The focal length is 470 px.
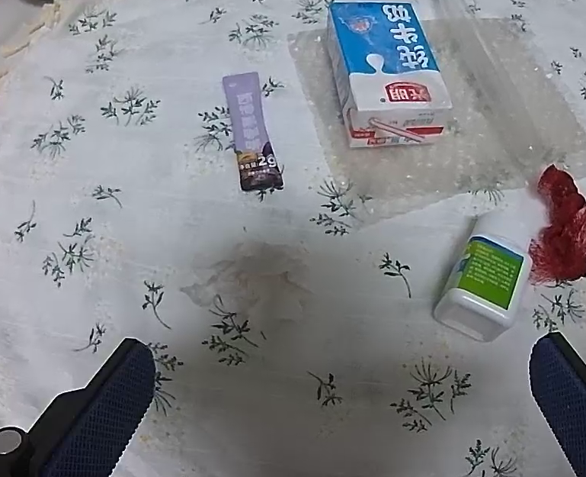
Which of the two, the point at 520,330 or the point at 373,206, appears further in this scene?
the point at 373,206

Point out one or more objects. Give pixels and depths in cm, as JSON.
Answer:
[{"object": "purple sachet", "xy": [254, 133], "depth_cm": 31.6}, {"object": "crumpled tissue", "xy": [261, 277], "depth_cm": 27.6}, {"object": "white bottle", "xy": [482, 277], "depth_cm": 23.3}, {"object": "blue-and-white milk carton", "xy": [389, 72], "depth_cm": 28.8}, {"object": "floral tablecloth", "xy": [56, 143], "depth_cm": 31.8}]

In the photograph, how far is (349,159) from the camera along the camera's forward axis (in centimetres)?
31.3

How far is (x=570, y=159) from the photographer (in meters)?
0.319

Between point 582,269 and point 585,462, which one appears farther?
point 582,269

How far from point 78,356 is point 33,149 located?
0.166 metres

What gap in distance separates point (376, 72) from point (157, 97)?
165 millimetres

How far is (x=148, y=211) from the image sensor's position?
29.4 centimetres

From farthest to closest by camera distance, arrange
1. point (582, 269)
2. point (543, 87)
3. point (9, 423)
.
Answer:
point (543, 87)
point (582, 269)
point (9, 423)

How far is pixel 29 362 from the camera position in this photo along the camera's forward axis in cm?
24.7

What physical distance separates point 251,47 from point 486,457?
1.115 feet

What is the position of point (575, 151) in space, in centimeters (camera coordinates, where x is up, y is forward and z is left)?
(6.9, 32.3, -22.6)

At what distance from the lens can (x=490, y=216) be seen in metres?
0.290

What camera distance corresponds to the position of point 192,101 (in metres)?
0.334

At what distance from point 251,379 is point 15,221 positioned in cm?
19.7

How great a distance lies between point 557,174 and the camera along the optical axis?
0.277 meters

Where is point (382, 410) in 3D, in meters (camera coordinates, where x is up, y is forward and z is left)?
(-0.095, 0.243, -0.048)

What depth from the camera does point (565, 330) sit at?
0.260 m
